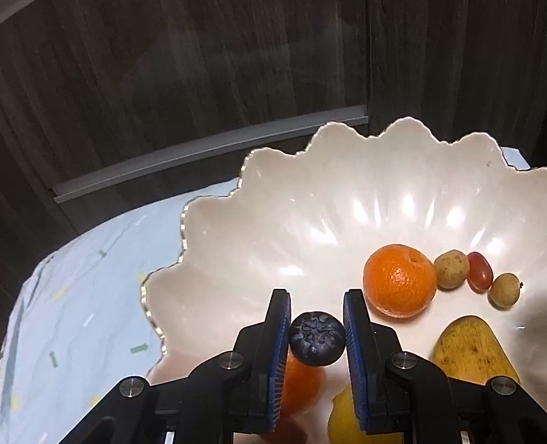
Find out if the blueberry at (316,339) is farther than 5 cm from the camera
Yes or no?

yes

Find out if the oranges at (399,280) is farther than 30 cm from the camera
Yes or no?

no

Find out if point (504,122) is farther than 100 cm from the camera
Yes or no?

no

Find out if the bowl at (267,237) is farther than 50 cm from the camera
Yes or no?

no

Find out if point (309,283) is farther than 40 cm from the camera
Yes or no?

no

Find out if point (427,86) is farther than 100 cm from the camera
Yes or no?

no

